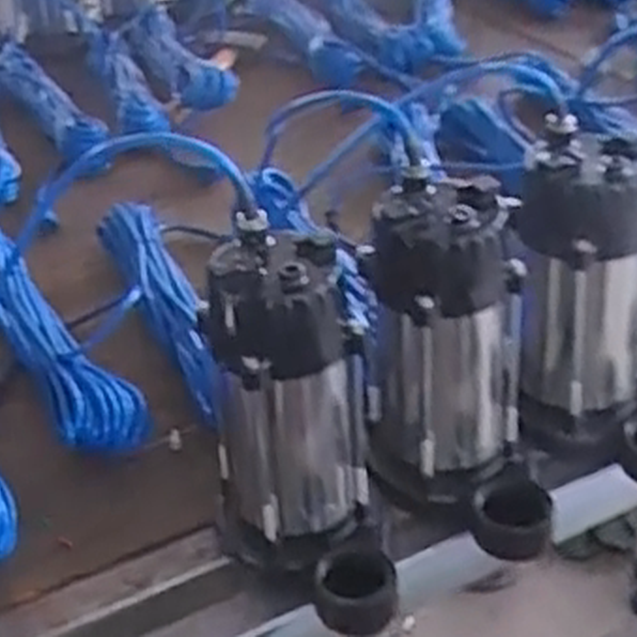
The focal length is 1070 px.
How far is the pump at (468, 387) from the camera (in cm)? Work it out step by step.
Endpoints: (443, 177), (486, 551)
Actual span ≈ 25.9 cm
Span in pixels = sqrt((486 - 443)^2 + (551 - 177)^2) = 376 px
Distance = focal length * actual span / span in pixels = 1070 * 25.9 / 376 = 73.7 cm
